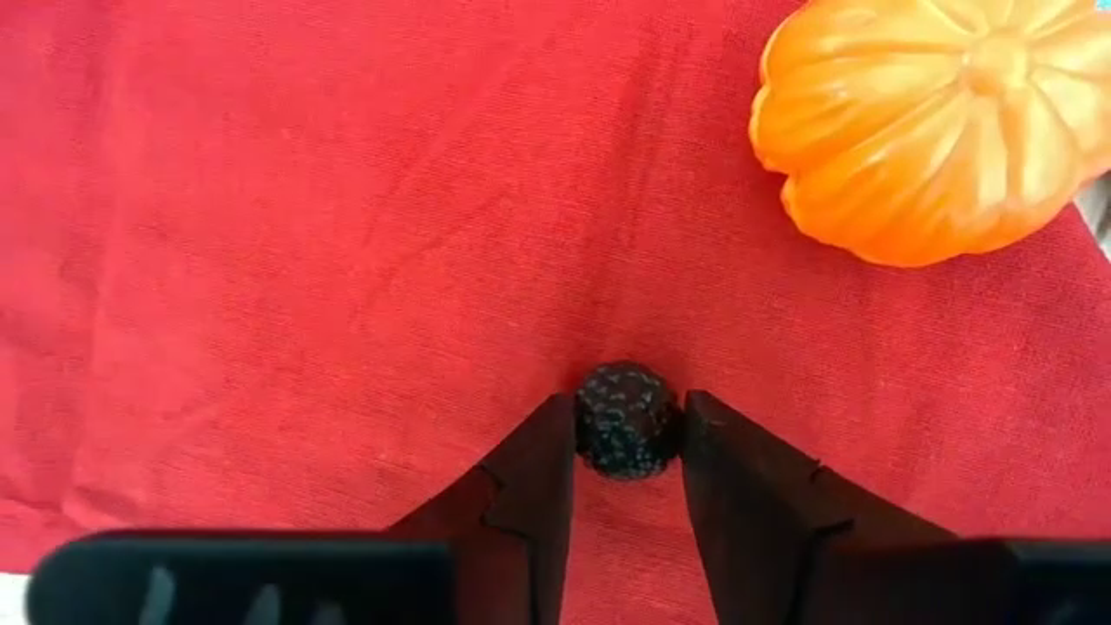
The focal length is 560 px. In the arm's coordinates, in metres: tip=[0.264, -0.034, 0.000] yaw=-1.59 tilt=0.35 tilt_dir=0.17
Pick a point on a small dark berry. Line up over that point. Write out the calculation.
Small dark berry: pixel (625, 417)
Going straight down, the gripper lands at: (613, 416)
Gap right in the picture ≈ 0.003 m
Gap up in the picture ≈ 0.002 m
Picture right, in the arm's axes = (cos(yaw), sin(yaw)) = (cos(-1.59), sin(-1.59)) = (-0.019, -1.000)
Picture up, in the arm's axes = (-sin(yaw), cos(yaw)) = (1.000, -0.019)
Move = gap right × picture right + gap up × picture up = 0.003 × (-0.019, -1.000) + 0.002 × (1.000, -0.019) = (0.002, -0.003) m
New position = tip + move = (0.264, -0.034) + (0.002, -0.003) = (0.266, -0.037) m
Distance to move = √(0.002² + (-0.003)²) = 0.004 m
Lined up before the move (within 0.02 m)? 0.004 < 0.02, so yes
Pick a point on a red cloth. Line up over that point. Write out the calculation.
Red cloth: pixel (315, 261)
Going straight down, the gripper lands at: (613, 416)
Gap right in the picture ≈ -0.060 m
Gap up in the picture ≈ 0.031 m
Picture right, in the arm's axes = (cos(yaw), sin(yaw)) = (cos(-1.59), sin(-1.59)) = (-0.019, -1.000)
Picture up, in the arm's axes = (-sin(yaw), cos(yaw)) = (1.000, -0.019)
Move = gap right × picture right + gap up × picture up = -0.060 × (-0.019, -1.000) + 0.031 × (1.000, -0.019) = (0.032, 0.059) m
New position = tip + move = (0.264, -0.034) + (0.032, 0.059) = (0.296, 0.025) m
Distance to move = √(0.032² + 0.059²) = 0.067 m
Lined up before the move (within 0.02 m)? 0.067 ≥ 0.02, so no
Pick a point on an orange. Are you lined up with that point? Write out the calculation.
Orange: pixel (938, 122)
Going straight down, the gripper lands at: (613, 416)
Gap right in the picture ≈ 0.043 m
Gap up in the picture ≈ 0.045 m
Picture right, in the arm's axes = (cos(yaw), sin(yaw)) = (cos(-1.59), sin(-1.59)) = (-0.019, -1.000)
Picture up, in the arm's axes = (-sin(yaw), cos(yaw)) = (1.000, -0.019)
Move = gap right × picture right + gap up × picture up = 0.043 × (-0.019, -1.000) + 0.045 × (1.000, -0.019) = (0.044, -0.044) m
New position = tip + move = (0.264, -0.034) + (0.044, -0.044) = (0.308, -0.078) m
Distance to move = √(0.044² + (-0.044)²) = 0.062 m
Lined up (within 0.02 m)? 0.062 ≥ 0.02, so no
